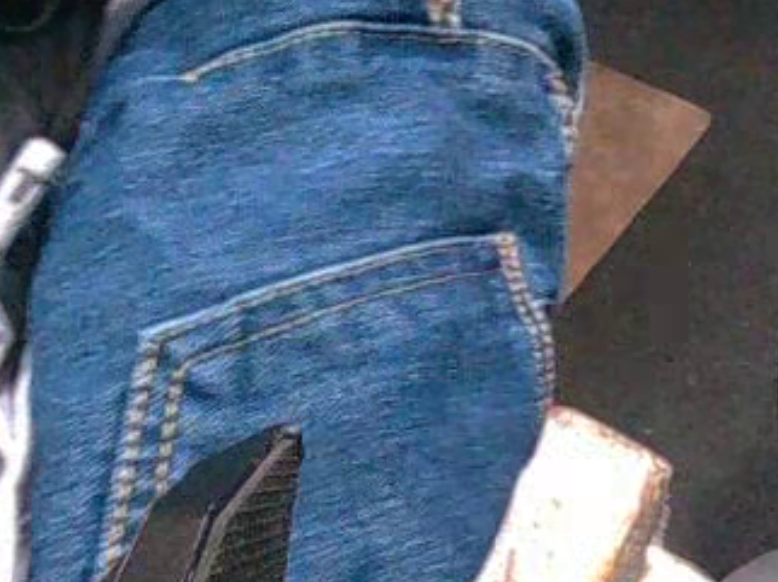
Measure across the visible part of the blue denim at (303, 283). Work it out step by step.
True size ≈ 11.4 cm
Endpoints: (56, 199), (552, 368)
Apparent size = √((552 - 56)² + (368 - 199)²) = 524 px
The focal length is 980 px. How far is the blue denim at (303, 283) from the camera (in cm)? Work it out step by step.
Distance = focal length × true size / apparent size = 980 × 11.4 / 524 = 21.3 cm
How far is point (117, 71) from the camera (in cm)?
21.3
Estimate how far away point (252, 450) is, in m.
0.104
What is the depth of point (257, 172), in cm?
20.0
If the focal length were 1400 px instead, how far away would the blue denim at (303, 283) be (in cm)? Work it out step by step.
Distance = focal length × true size / apparent size = 1400 × 11.4 / 524 = 30.5 cm
